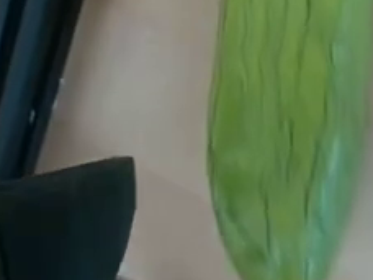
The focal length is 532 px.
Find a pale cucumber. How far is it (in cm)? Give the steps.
Pixel: (293, 176)
Edge pixels: (213, 77), (368, 89)
Size in the image = sqrt((368 - 213)^2 + (89 - 77)^2) = 155 px
Real size: about 4.0 cm
Depth = focal length * real size / size in the image = 532 * 4.0 / 155 = 13.7 cm
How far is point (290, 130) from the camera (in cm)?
13.4
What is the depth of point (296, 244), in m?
0.141
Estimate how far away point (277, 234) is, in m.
0.141
